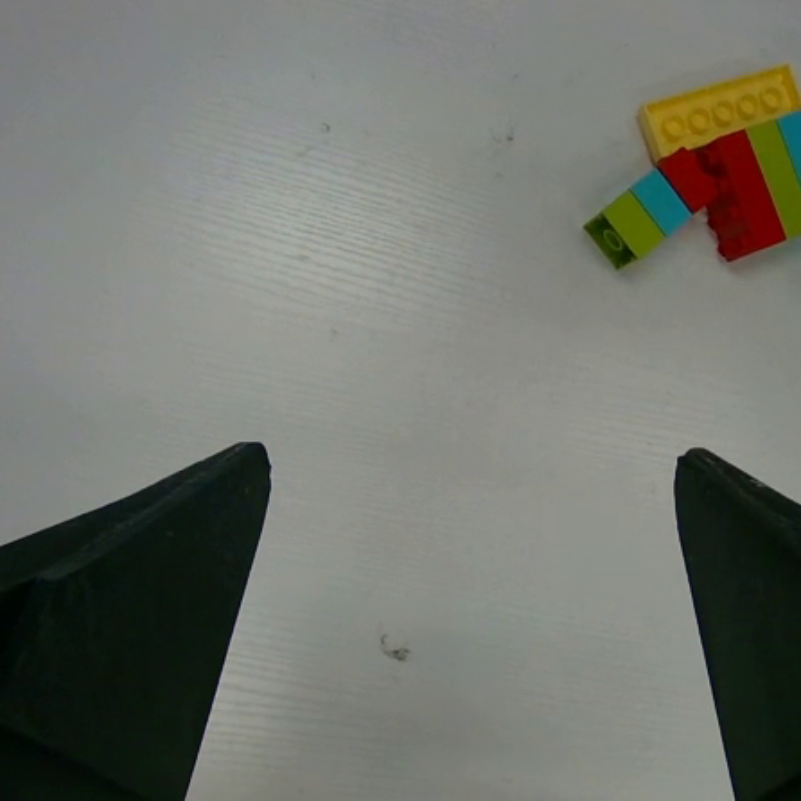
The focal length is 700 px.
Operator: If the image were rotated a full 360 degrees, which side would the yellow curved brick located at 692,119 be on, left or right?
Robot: Right.
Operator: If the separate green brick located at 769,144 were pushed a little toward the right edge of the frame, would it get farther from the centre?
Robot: Yes.
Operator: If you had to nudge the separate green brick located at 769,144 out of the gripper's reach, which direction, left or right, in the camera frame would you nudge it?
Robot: Right.
